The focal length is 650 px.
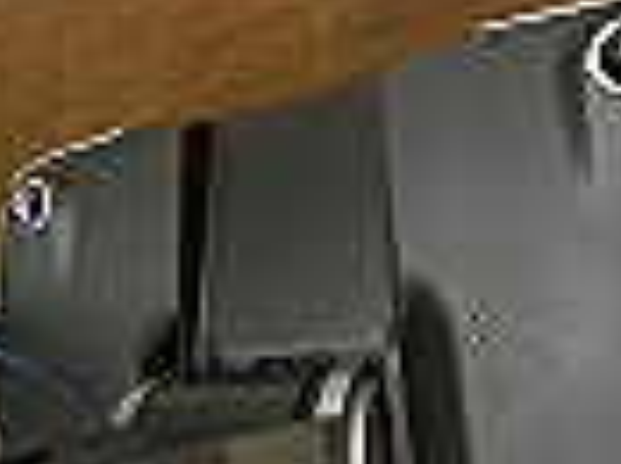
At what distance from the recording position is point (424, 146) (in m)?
0.47

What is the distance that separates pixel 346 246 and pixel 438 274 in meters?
0.10

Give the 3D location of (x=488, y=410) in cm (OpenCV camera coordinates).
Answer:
(11.2, 11.3, 40.5)

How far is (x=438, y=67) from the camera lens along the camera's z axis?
1.572 feet

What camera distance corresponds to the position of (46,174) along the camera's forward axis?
0.64 m

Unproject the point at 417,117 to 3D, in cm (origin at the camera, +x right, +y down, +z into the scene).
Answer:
(7.9, -8.5, 47.7)

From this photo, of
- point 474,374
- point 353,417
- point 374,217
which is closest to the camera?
point 353,417

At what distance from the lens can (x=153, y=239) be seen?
56.8 centimetres

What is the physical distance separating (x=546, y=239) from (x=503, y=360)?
8.4cm

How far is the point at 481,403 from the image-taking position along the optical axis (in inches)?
16.03

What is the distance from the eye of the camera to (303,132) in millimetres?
579

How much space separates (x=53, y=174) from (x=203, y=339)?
237mm

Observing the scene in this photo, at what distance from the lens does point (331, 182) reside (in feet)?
1.79

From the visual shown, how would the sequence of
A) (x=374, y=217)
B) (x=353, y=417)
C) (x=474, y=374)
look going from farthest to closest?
(x=374, y=217), (x=474, y=374), (x=353, y=417)

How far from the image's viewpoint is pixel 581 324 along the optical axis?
1.309 ft

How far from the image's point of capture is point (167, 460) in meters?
0.24

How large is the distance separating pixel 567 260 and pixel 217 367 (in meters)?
0.29

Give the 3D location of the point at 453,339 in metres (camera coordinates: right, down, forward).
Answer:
(0.094, 0.071, 0.423)

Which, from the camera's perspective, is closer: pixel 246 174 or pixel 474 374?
pixel 474 374

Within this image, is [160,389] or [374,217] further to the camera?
[374,217]

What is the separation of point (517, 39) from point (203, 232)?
0.994 feet

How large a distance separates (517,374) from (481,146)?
0.517ft

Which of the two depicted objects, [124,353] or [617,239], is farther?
[124,353]
